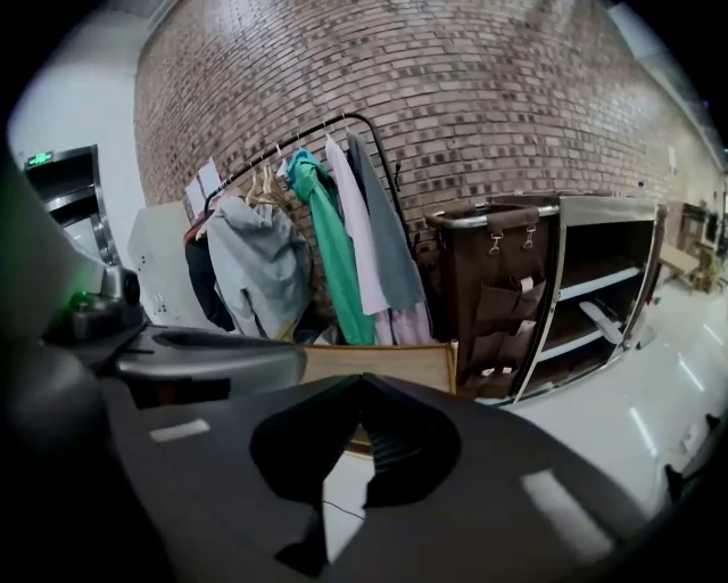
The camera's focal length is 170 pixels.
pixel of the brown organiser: (x=488, y=297)
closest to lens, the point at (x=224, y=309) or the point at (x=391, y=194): the point at (x=391, y=194)
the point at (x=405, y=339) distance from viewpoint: 717 mm
